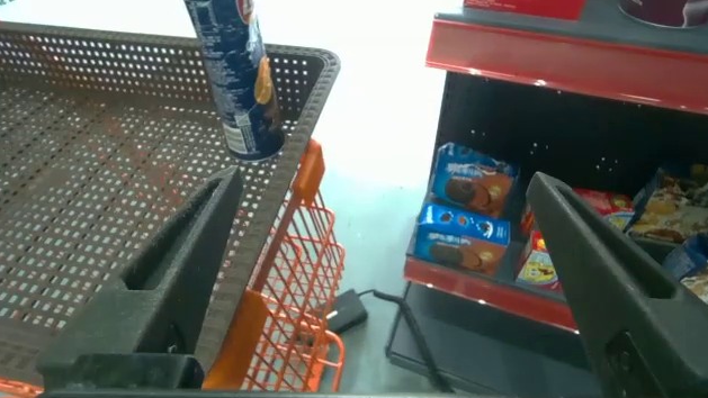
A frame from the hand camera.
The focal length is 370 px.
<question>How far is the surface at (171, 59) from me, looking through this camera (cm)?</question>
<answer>That's 44 cm.</answer>
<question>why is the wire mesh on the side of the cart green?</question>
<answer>the wire mesh isn't green, it's orange.</answer>
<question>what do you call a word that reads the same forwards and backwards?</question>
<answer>it's called a palindrome.</answer>
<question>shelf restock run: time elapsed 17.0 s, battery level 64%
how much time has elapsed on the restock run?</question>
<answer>17.0 s have elapsed on the restock run.</answer>
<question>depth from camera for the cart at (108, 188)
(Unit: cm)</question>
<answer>Depth: 38 cm.</answer>
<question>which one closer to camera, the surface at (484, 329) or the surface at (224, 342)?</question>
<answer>The surface at (224, 342), it seems.</answer>
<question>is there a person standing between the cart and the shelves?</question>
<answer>no, nobody's there</answer>
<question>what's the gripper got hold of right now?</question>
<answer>it isn't holding anything, its fingers are open and empty.</answer>
